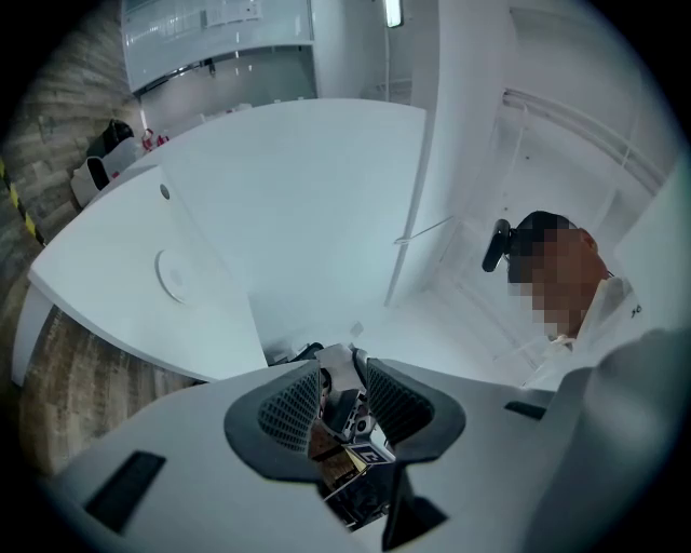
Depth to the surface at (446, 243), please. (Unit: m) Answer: 2.172 metres
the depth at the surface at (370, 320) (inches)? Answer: 98.4 inches
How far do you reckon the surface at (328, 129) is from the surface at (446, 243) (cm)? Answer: 221.3 centimetres
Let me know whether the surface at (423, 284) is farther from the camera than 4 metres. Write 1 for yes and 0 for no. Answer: 0
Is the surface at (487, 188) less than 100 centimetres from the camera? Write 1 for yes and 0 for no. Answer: 0
